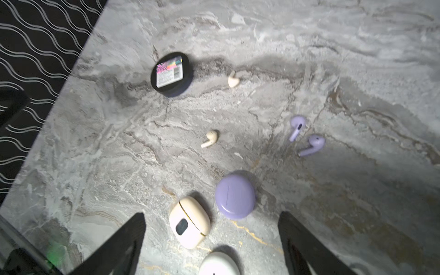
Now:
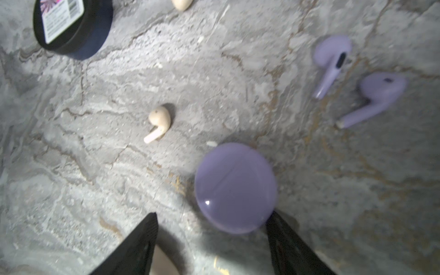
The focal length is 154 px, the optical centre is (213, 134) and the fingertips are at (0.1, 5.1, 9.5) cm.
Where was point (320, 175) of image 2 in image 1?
[288, 177]
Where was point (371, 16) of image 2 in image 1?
[317, 110]
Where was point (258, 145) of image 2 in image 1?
[260, 158]
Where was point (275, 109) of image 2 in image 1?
[271, 142]
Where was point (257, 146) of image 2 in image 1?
[260, 159]
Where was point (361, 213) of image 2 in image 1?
[305, 197]
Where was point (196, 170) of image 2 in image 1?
[226, 166]
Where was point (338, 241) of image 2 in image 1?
[293, 210]
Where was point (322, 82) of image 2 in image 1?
[292, 134]
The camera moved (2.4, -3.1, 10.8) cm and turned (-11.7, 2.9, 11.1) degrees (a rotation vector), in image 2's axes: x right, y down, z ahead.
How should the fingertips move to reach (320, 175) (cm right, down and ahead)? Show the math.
Match in image 1: (288, 177)
Lens distortion: small
Without the rotation = (288, 177) rotated by (11.7, -2.9, -11.1) degrees = (280, 130)
Parallax in y = 130 - 175 = -45 px
Pixels from centre = 130 - 134 = -4 px
Depth = (focal length × move down - pixels from centre × move ahead) / parallax = (154 × (-3.1) - (-4) × 10.8) / (-45) = (-477.4 - (-43.2)) / (-45) = -434.2 / (-45) = 9.6 cm
Right of the camera ≈ 6.8 cm
Down from the camera ≈ 2.4 cm
Offset = (right, down, depth) - fingertips = (6.8, 2.4, 9.6) - (0.1, 5.1, 9.5) = (6.7, -2.7, 0.1) cm
If I closed now, would that point be between the fingertips? no
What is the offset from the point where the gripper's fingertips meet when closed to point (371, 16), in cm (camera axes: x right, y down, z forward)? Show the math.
Match in image 1: (317, 110)
Lens distortion: small
Without the rotation = (317, 110) rotated by (11.7, -2.9, -11.1) degrees = (303, 58)
Parallax in x = 303 - 371 = -68 px
Pixels from centre = 303 - 213 = 90 px
Depth = (focal length × move right - pixels from centre × move ahead) / parallax = (154 × 2.4 - 90 × 10.8) / (-68) = (369.6 - 972) / (-68) = -602.4 / (-68) = 8.9 cm
Right of the camera ≈ 9.3 cm
Down from the camera ≈ -6.4 cm
Offset = (right, down, depth) - fingertips = (9.3, -6.4, 8.9) - (0.1, 5.1, 9.5) = (9.2, -11.5, -0.6) cm
If I closed now, would that point be between the fingertips? no
